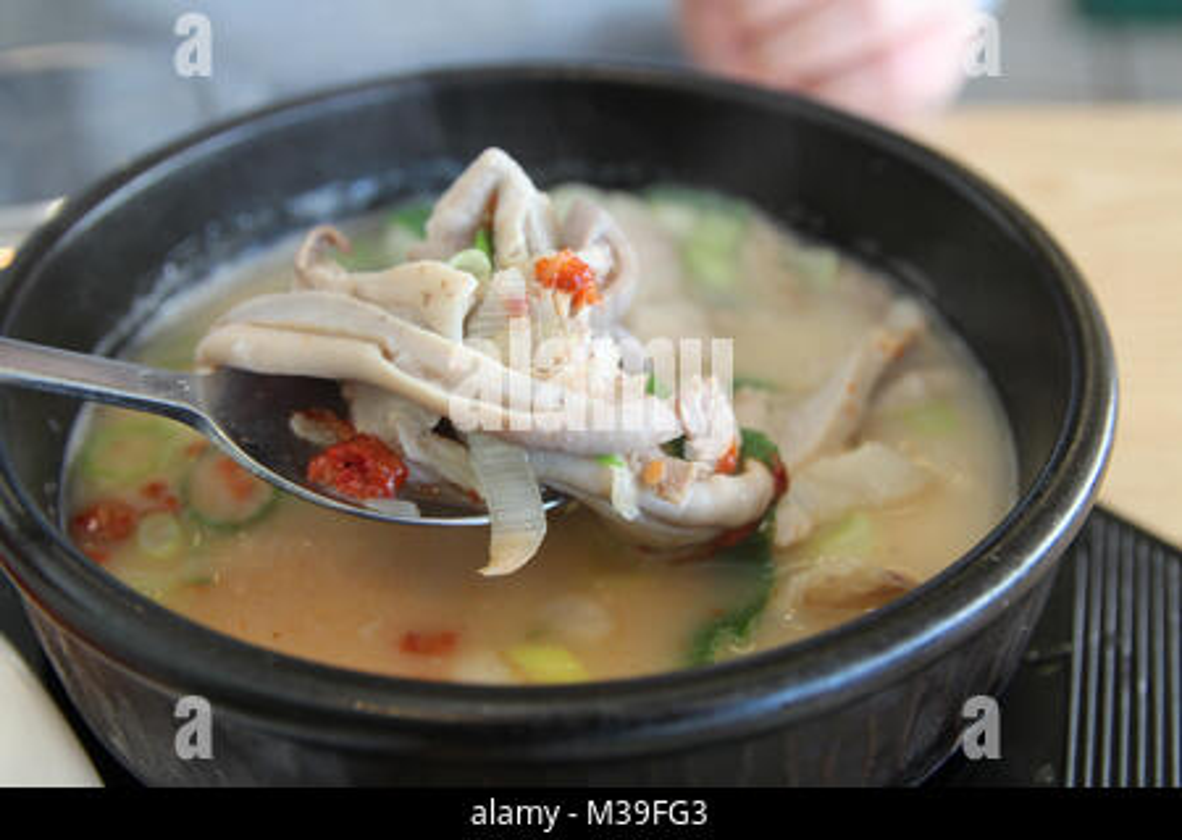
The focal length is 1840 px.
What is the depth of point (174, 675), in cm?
21.1
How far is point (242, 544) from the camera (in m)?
0.267
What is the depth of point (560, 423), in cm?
23.4
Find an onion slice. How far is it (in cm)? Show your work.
Pixel: (508, 502)
Edge pixels: (495, 439), (518, 568)
Size in pixels = √((518 − 495)² + (568 − 439)²) = 131 px
Physical size ≈ 1.7 cm
Distance from the camera = focal length × physical size / size in pixels = 1840 × 1.7 / 131 = 23.9 cm
